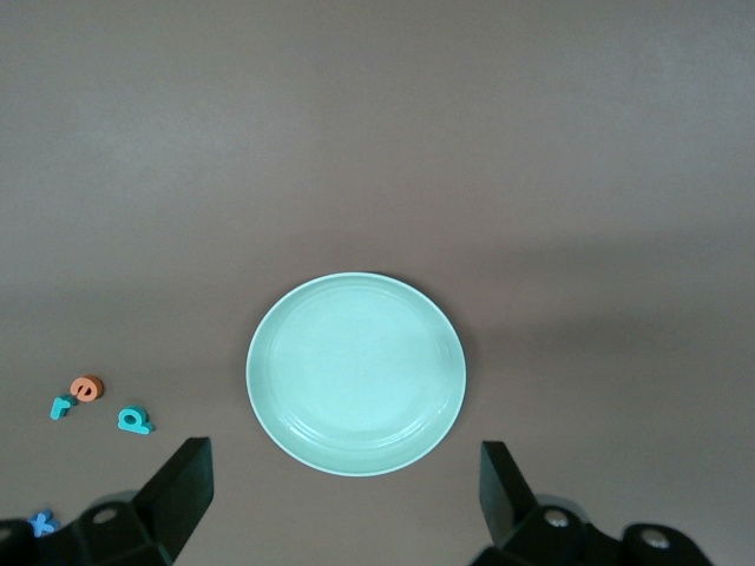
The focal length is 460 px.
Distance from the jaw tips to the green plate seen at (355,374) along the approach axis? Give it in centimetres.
26.6

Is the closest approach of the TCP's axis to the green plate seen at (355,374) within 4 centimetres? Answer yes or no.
no

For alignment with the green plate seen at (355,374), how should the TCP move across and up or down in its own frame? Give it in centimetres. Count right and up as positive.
-1.0, -5.6

